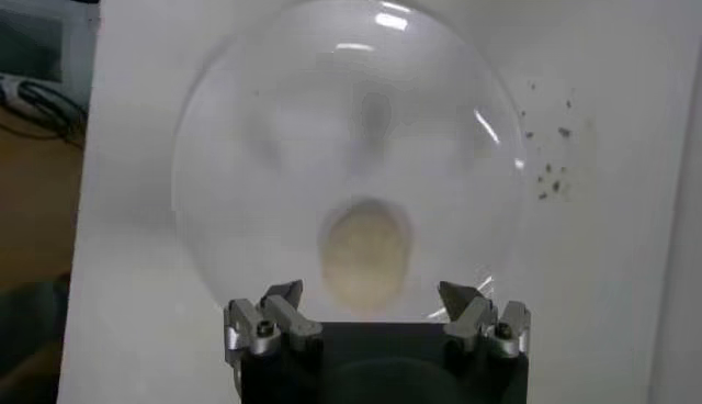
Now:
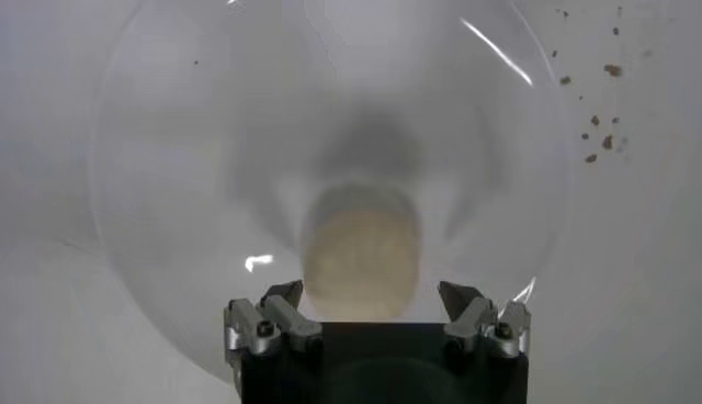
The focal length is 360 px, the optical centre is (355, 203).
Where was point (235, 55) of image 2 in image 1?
[286, 93]
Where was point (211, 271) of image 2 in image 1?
[250, 255]
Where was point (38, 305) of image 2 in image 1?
[111, 269]
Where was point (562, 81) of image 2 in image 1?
[526, 135]
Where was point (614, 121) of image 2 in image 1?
[562, 169]
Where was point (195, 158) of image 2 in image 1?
[247, 167]
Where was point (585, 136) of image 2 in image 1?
[539, 179]
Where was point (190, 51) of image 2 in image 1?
[254, 87]
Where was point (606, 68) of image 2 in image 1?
[559, 130]
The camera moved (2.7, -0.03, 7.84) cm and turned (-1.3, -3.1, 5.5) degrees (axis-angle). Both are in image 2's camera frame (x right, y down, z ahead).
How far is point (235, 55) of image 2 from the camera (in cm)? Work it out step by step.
In image 1: (286, 93)
Lens distortion: small
Corrected for the turn = (286, 93) rotated by (1.3, 3.1, -5.5) degrees = (295, 91)
Shift in x = 295 - 235 = 60 px
Pixels from centre = 295 - 355 = -60 px
Depth = (focal length · move right - pixels from centre · move ahead) / shift = (360 · 2.7 - (-60) · 7.84) / 60 = (972 - (-470.4)) / 60 = 1442.4 / 60 = 24.0 cm
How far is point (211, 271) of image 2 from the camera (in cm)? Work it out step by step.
In image 1: (250, 255)
Lens distortion: small
Corrected for the turn = (250, 255) rotated by (1.3, 3.1, -5.5) degrees = (276, 255)
Shift in x = 276 - 211 = 65 px
Pixels from centre = 276 - 355 = -79 px
Depth = (focal length · move right - pixels from centre · move ahead) / shift = (360 · 2.7 - (-79) · 7.84) / 65 = (972 - (-619.36)) / 65 = 1591.36 / 65 = 24.5 cm
